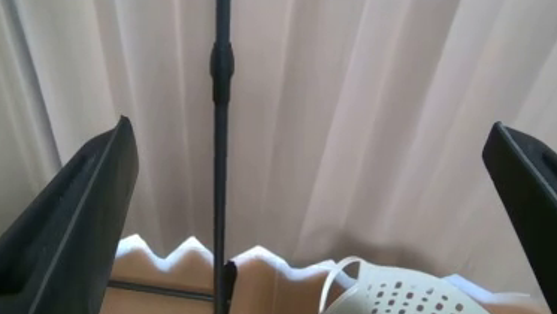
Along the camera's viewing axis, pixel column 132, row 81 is 96.4 cm out.
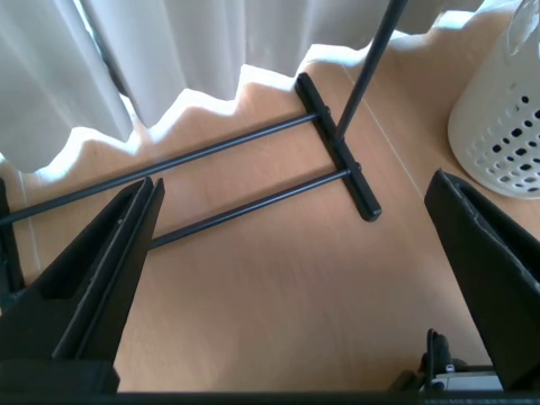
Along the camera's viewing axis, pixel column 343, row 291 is 76.8 cm out.
